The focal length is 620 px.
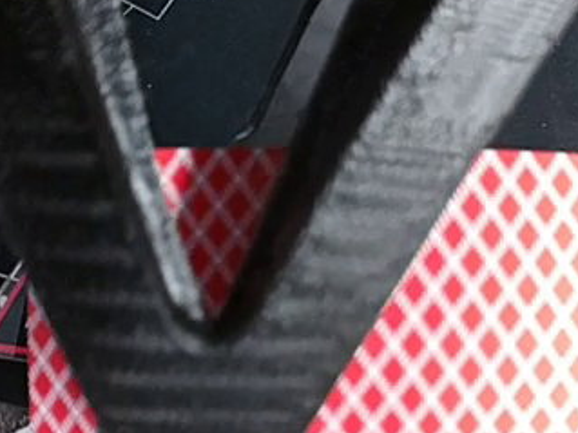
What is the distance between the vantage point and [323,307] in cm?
4.8

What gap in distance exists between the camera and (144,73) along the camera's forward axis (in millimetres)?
247

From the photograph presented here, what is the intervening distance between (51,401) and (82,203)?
30mm

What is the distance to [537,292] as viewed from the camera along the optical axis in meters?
0.058

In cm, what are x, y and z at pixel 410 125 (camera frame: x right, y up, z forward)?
(0.8, 0.6, 4.3)

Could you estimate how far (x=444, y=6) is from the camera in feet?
0.126

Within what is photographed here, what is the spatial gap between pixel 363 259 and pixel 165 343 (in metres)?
0.017

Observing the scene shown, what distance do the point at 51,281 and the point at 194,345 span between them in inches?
0.48

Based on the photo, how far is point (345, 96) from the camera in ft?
0.148

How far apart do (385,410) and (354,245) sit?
0.022m

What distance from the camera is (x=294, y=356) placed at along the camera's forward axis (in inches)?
1.93

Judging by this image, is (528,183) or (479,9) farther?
(528,183)

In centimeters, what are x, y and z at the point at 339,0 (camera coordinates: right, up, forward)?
(0.8, 3.5, 9.8)

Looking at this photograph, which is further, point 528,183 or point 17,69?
point 528,183

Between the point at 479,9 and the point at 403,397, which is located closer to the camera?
the point at 479,9

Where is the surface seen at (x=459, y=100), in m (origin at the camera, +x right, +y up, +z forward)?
(0.012, 0.008, 0.042)

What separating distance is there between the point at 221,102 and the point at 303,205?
206mm

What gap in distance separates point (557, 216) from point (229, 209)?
33mm

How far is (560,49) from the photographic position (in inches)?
9.72

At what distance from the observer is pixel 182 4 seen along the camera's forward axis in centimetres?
25.1

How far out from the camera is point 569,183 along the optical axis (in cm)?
5.9
